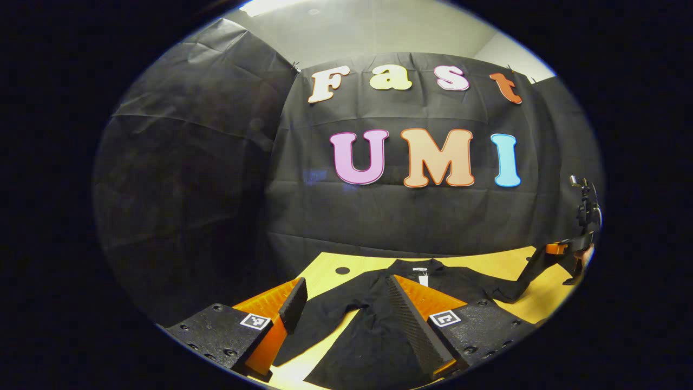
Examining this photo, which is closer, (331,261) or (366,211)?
(331,261)

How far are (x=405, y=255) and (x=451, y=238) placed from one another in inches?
9.71

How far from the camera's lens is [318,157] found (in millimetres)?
875

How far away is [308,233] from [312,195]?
236 mm

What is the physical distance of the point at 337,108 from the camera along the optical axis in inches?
32.35

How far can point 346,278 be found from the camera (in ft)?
1.63

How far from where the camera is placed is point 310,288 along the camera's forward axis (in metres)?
0.43

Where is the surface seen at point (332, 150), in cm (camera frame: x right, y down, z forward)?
(-7.2, -26.8, 84.4)

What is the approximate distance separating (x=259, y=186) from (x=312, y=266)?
544 millimetres

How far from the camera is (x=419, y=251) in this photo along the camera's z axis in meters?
0.74

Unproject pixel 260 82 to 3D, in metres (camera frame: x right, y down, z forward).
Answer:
(-0.446, -0.672, 0.606)

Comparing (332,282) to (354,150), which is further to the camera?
(354,150)

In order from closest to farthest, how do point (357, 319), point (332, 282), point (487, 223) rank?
point (357, 319) → point (332, 282) → point (487, 223)

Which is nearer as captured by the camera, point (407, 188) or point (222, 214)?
point (222, 214)

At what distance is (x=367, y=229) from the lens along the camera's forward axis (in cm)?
80.3

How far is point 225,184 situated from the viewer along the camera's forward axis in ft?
1.82

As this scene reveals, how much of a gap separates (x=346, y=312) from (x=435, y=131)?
82.7 cm

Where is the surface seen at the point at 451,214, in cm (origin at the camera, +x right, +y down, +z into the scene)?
(47.5, 8.8, 66.8)

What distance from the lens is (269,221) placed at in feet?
3.00

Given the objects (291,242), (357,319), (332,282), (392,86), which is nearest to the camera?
(357,319)

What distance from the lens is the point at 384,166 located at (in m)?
0.75

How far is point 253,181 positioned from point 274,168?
194 mm

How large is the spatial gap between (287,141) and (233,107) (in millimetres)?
439
